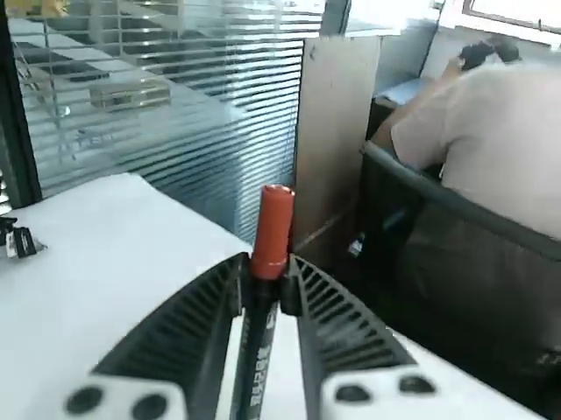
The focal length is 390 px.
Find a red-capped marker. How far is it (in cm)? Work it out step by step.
Pixel: (273, 220)
Opposite edges: (256, 230), (289, 234)
Apparent size = sqrt((289 - 256)^2 + (234 - 230)^2) = 33 px
True size ≈ 1.1 cm
Distance from the camera = focal length * true size / apparent size = 390 * 1.1 / 33 = 13.0 cm
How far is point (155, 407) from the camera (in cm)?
7.2
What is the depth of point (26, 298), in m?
0.501
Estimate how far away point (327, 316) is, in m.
0.104
